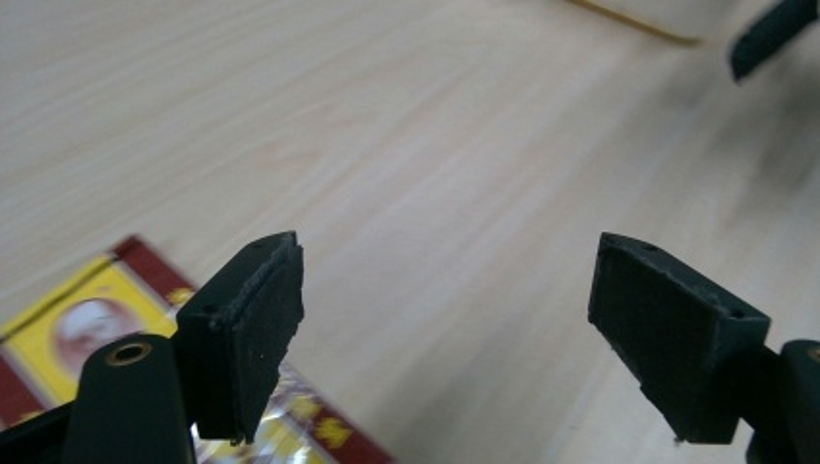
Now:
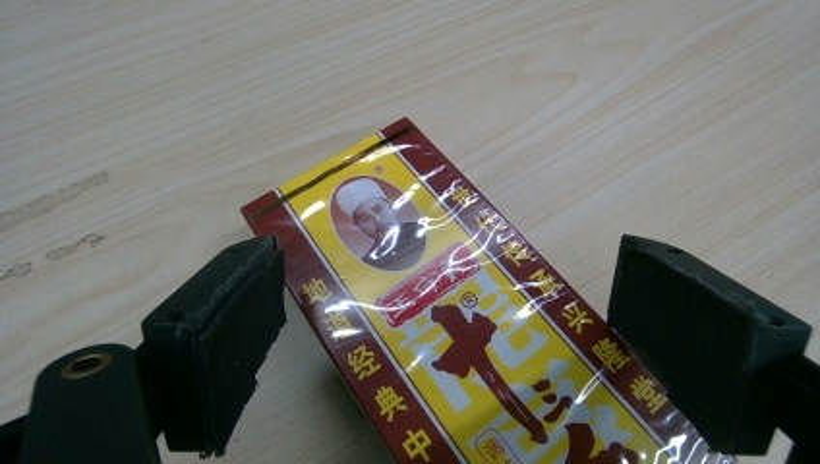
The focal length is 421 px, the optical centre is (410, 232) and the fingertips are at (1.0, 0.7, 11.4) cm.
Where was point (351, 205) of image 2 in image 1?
[69, 331]
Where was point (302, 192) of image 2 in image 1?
[22, 329]
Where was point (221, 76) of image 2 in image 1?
out of view
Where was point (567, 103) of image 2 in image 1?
[310, 180]
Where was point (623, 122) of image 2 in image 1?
[357, 188]
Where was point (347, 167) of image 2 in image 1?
[68, 296]
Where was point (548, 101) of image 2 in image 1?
[293, 181]
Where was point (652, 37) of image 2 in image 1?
[380, 109]
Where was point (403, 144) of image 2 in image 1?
[131, 258]
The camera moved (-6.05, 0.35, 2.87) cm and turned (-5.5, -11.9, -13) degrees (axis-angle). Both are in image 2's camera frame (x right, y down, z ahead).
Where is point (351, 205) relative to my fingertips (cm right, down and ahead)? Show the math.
In image 1: (69, 331)
Lens distortion: small
With the camera's turn undone = (69, 331) rotated by (5.5, 11.9, 13) degrees = (189, 221)
Disparity in x = 189 − 351 = -162 px
Pixels from centre = 189 − 410 = -221 px
Depth = (focal length × move right − pixels from centre × move ahead) ÷ disparity = (421 × (-6.05) − (-221) × 2.87) ÷ (-162) = (-2547.05 − (-634.27)) ÷ (-162) = -1912.78 ÷ (-162) = 11.8 cm
Right of the camera = (x − centre x) × depth ÷ focal length = (351 − 410) × 11.8 ÷ 421 = -1.7 cm
Down from the camera = (y − centre y) × depth ÷ focal length = (205 − 232) × 11.8 ÷ 421 = -0.8 cm
Offset = (right, down, depth) − fingertips = (-1.7, -0.8, 11.8) − (1.0, 0.7, 11.4) = (-2.7, -1.5, 0.4) cm
Is that point where the fingertips would close? maybe
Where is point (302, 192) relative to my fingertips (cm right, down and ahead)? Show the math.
In image 1: (22, 329)
Lens distortion: small
With the camera's turn undone = (22, 329) rotated by (5.5, 11.9, 13) degrees = (156, 210)
Disparity in x = 156 − 302 = -146 px
Pixels from centre = 156 − 410 = -254 px
Depth = (focal length × move right − pixels from centre × move ahead) ÷ disparity = (421 × (-6.05) − (-254) × 2.87) ÷ (-146) = (-2547.05 − (-728.98)) ÷ (-146) = -1818.07 ÷ (-146) = 12.5 cm
Right of the camera = (x − centre x) × depth ÷ focal length = (302 − 410) × 12.5 ÷ 421 = -3.2 cm
Down from the camera = (y − centre y) × depth ÷ focal length = (192 − 232) × 12.5 ÷ 421 = -1.2 cm
Offset = (right, down, depth) − fingertips = (-3.2, -1.2, 12.5) − (1.0, 0.7, 11.4) = (-4.2, -1.9, 1.1) cm
Is that point where the fingertips would close? no
